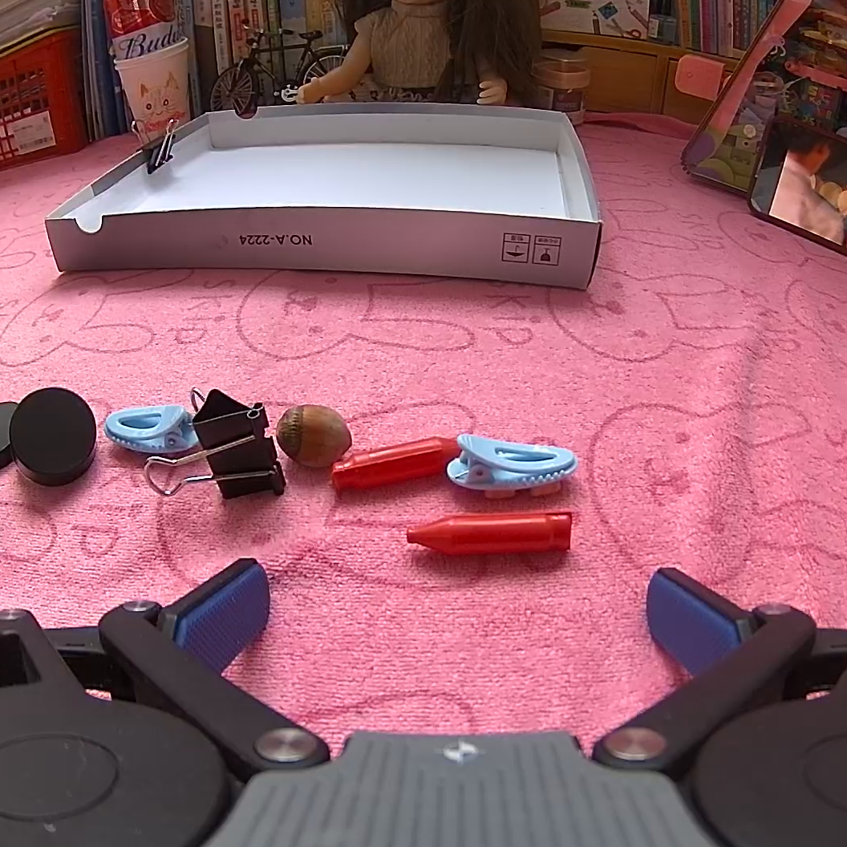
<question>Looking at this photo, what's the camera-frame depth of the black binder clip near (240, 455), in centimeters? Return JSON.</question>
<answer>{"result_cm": 17.0}</answer>
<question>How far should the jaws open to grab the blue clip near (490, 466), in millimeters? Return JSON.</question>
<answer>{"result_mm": 17}</answer>
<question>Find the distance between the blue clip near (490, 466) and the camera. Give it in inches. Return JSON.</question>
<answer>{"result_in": 6.9}</answer>
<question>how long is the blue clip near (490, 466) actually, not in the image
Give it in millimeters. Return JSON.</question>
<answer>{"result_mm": 36}</answer>
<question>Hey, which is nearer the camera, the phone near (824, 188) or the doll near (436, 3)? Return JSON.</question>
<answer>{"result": "phone"}</answer>
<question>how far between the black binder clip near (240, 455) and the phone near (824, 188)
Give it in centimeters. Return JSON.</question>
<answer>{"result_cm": 40.5}</answer>
